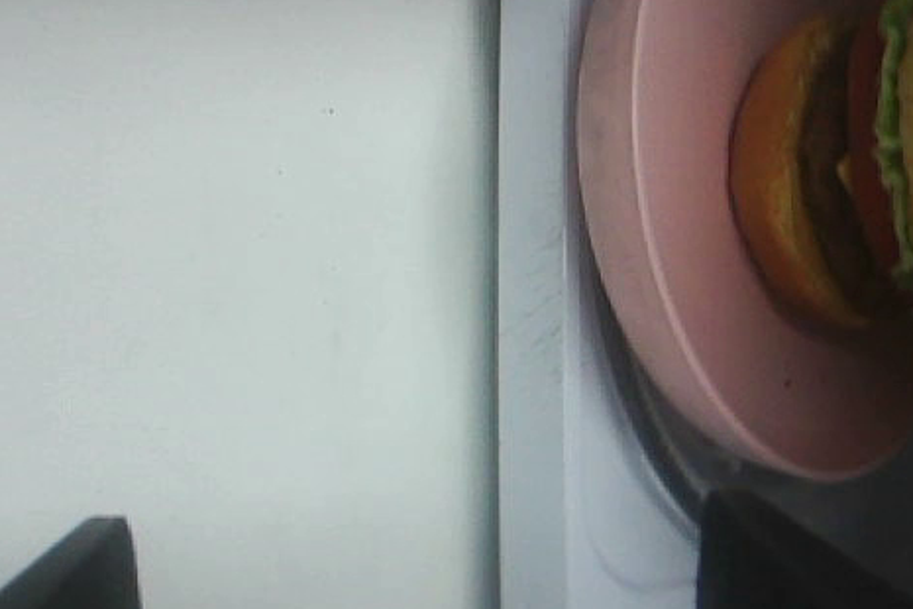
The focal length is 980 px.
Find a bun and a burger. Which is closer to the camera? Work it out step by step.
Bun: pixel (768, 193), depth ≈ 31.2 cm
Burger: pixel (882, 136), depth ≈ 27.9 cm
Compare the depths: 27.9 < 31.2
Closer to the camera: burger
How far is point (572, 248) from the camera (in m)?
0.276
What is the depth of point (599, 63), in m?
0.269
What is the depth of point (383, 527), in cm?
30.2
